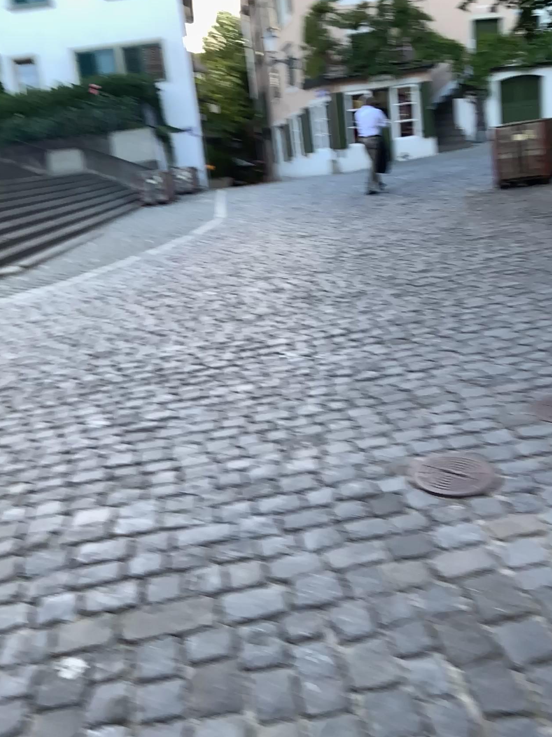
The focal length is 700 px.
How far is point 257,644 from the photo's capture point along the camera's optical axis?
1.86 metres

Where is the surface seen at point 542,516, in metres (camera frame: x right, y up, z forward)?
(0.86, -0.48, 2.29)

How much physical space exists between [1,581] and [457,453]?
67.0 inches

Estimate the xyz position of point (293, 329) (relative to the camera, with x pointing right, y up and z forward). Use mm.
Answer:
(120, 271, 4772)

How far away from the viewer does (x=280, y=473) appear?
2791 mm

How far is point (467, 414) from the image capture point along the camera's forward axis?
310cm

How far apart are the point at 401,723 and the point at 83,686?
2.60 ft

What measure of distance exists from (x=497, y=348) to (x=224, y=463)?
70.2 inches

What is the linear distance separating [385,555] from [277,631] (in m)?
0.45

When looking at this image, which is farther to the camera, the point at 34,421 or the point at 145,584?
the point at 34,421

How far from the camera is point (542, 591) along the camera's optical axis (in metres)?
1.95

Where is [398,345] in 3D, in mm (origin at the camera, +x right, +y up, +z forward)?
(726, 137, 4146)

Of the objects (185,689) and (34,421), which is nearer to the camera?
(185,689)

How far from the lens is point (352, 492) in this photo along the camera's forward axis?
2.57 m

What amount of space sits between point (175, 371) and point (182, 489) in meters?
1.56

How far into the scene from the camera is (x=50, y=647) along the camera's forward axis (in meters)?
1.94

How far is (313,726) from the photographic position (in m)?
1.60

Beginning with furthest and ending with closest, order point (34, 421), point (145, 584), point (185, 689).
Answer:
1. point (34, 421)
2. point (145, 584)
3. point (185, 689)

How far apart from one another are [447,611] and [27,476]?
191 centimetres

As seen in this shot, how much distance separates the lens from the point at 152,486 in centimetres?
280

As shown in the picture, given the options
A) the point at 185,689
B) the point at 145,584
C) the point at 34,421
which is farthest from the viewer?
the point at 34,421

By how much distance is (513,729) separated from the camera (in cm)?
153
